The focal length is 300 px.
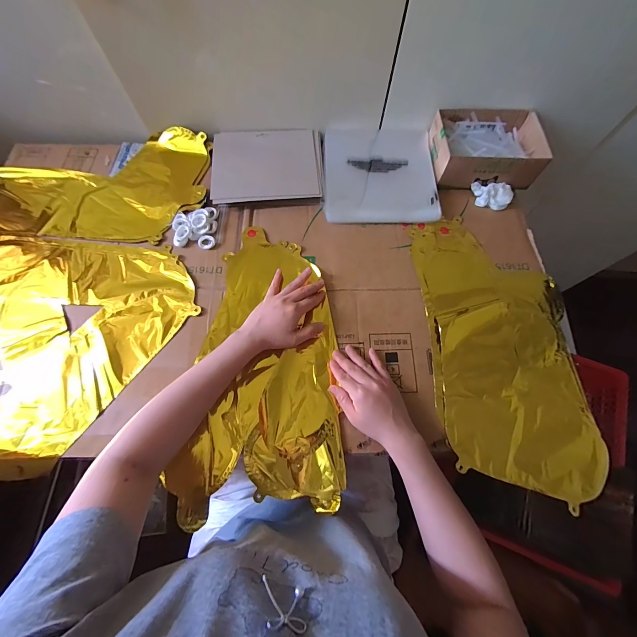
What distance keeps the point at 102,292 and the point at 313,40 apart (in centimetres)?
56.0

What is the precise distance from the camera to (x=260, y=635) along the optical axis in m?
0.210

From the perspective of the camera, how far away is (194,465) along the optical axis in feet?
1.485

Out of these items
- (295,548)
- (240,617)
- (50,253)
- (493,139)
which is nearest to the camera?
(240,617)

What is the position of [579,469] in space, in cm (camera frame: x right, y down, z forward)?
(35.6, 20.6, 41.0)

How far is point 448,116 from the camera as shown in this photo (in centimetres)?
56.2

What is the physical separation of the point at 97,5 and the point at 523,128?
28.44 inches

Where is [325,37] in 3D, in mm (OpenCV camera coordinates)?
(12, -493, 527)

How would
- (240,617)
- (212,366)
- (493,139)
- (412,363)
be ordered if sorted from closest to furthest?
(240,617)
(212,366)
(412,363)
(493,139)

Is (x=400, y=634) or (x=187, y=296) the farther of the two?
(x=187, y=296)

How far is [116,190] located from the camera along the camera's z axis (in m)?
0.556

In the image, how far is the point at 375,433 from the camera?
0.388 metres

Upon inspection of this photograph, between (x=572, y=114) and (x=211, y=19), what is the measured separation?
0.688 metres

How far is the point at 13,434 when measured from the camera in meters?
0.413

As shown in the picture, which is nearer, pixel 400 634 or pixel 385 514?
pixel 400 634

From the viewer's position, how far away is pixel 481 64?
561 millimetres

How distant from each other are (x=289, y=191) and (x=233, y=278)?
20.7cm

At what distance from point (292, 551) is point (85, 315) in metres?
0.440

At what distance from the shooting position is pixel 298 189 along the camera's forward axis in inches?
22.38

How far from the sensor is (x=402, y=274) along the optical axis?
503 millimetres

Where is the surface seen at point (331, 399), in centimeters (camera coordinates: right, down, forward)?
(1.8, 11.7, 43.0)

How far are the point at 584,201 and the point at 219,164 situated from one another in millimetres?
1368

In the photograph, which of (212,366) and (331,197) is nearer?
(212,366)
